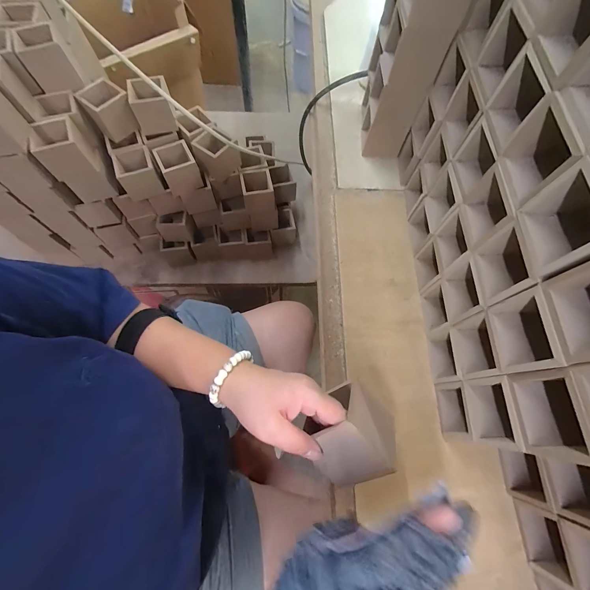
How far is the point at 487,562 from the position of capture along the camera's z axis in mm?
313

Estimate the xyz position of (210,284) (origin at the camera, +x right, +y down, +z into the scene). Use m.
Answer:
(-0.202, -0.026, 0.693)

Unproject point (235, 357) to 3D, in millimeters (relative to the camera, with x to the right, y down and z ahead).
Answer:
(-55, 58, 268)

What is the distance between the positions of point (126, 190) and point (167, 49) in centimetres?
70.4

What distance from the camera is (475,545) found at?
0.317m

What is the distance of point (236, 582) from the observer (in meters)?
0.354

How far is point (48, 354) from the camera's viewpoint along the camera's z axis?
18.4cm

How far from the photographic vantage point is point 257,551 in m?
0.381

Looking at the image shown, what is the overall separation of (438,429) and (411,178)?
362 mm

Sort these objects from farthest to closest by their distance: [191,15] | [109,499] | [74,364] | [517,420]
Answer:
[191,15], [517,420], [74,364], [109,499]

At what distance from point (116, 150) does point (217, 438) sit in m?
0.516

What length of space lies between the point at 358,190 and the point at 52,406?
459mm

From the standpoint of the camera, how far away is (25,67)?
44.2cm

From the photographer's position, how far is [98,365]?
21.6 centimetres

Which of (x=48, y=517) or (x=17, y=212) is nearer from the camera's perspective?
(x=48, y=517)

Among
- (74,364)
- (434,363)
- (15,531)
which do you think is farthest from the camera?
(434,363)

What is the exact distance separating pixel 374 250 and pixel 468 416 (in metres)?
0.244

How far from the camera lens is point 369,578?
17.6 cm

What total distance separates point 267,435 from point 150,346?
0.138 metres

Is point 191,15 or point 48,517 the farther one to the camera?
point 191,15

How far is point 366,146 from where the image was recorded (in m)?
0.670

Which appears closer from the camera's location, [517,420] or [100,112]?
[517,420]

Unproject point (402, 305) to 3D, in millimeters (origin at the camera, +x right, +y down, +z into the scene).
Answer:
(150, 15, 404)
